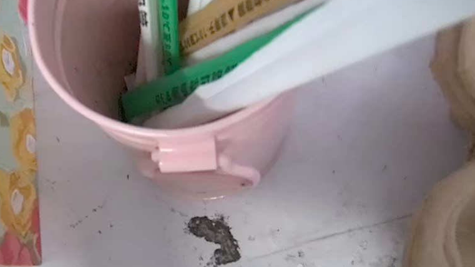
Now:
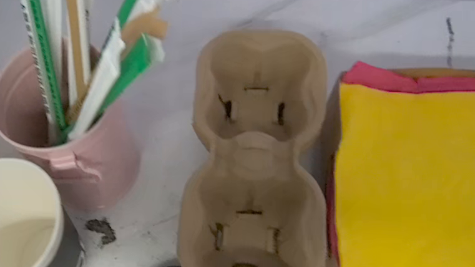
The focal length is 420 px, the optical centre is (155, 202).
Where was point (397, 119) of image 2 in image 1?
out of view
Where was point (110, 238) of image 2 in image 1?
[230, 255]
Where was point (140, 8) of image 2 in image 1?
out of view
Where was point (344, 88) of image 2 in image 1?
out of view
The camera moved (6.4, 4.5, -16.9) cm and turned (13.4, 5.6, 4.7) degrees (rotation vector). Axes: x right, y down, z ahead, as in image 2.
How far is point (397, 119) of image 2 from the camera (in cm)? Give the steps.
Same point in image 1: out of view, so can't triangulate
Depth ≈ 33.9 cm
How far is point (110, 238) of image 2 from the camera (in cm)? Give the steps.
Same point in image 1: (230, 255)
Lens distortion: small
With the camera's turn undone = (230, 255) rotated by (-13.4, -5.6, -4.7) degrees = (200, 353)
Shift in y = 353 - 238 = 115 px
Pixels from centre = 353 - 202 = 151 px
Depth = (focal length × move down - pixels from centre × move ahead) / shift = (420 × 4.5 - 151 × (-16.9)) / 115 = (1890 - (-2551.9)) / 115 = 4441.9 / 115 = 38.6 cm
